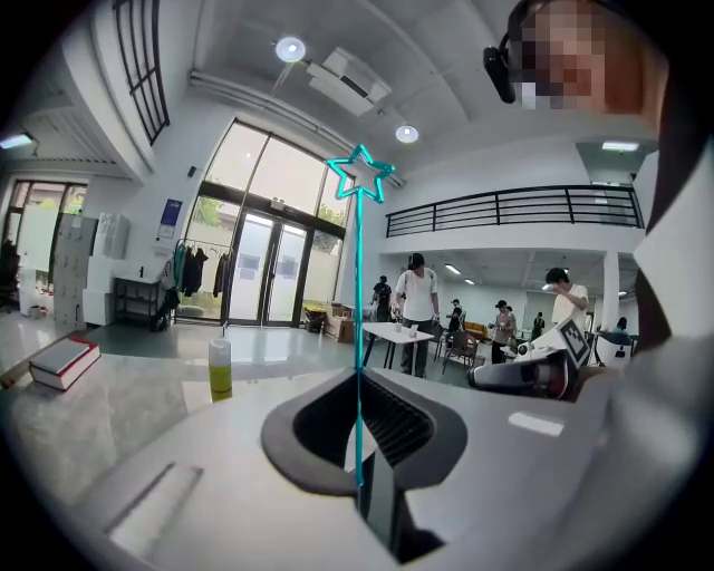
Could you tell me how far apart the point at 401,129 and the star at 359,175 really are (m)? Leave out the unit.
1.67
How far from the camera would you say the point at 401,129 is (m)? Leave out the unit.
3.06
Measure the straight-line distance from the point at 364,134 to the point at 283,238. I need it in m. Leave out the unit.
3.86
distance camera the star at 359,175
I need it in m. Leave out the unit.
4.34
